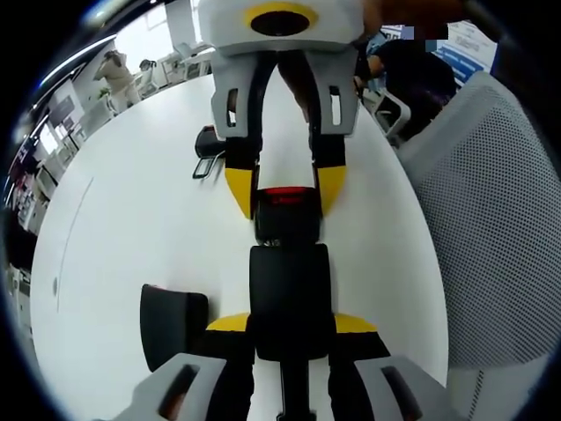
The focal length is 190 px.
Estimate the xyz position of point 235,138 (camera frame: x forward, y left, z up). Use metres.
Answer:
(0.126, 0.033, 0.052)

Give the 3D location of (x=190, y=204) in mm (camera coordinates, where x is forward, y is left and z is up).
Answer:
(185, 97, 7)

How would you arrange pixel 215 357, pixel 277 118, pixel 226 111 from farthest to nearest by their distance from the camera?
1. pixel 277 118
2. pixel 226 111
3. pixel 215 357

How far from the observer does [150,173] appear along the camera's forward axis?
0.725 feet

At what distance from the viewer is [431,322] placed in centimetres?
10.6

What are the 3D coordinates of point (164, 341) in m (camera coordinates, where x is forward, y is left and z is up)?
(0.090, 0.086, -0.091)

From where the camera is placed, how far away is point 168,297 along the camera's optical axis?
0.349 ft

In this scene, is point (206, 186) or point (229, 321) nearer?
point (229, 321)

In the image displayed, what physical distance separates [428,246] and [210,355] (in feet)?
0.670

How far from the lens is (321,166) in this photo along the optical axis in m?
0.135

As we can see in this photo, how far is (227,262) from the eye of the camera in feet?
0.495

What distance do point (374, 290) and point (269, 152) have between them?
0.185m

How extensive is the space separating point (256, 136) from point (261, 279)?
9.8 cm

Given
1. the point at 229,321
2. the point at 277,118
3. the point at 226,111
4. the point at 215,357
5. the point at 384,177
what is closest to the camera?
the point at 215,357

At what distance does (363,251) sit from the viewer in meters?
0.149

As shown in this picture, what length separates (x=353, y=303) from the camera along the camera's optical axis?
5.00 inches

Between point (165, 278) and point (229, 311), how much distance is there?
0.072 m

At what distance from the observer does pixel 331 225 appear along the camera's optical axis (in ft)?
0.536

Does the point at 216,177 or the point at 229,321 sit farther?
the point at 216,177

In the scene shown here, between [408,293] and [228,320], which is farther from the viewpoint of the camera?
[408,293]

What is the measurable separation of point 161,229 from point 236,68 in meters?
0.168

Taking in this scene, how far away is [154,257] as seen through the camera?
0.155m

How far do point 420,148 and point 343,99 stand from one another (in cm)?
16.0
